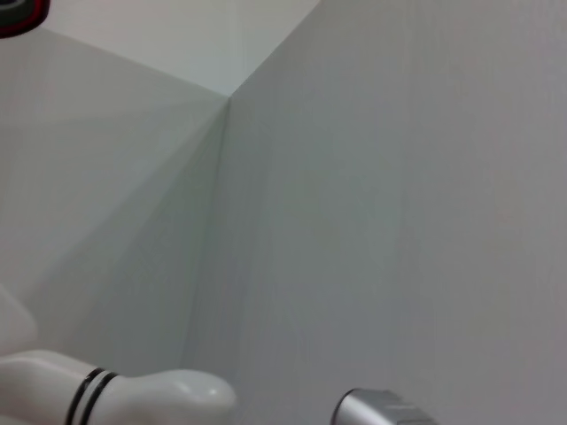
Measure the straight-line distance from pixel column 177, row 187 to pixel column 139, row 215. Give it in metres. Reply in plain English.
0.16 m or so.

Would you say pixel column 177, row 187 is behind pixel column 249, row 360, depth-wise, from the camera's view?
yes

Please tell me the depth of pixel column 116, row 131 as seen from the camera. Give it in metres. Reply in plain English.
Pixel column 116, row 131 sits about 1.73 m away.

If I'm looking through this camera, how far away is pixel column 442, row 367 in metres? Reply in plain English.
Maybe 0.80 m.

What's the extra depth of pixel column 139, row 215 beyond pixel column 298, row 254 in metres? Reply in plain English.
Something like 0.49 m.

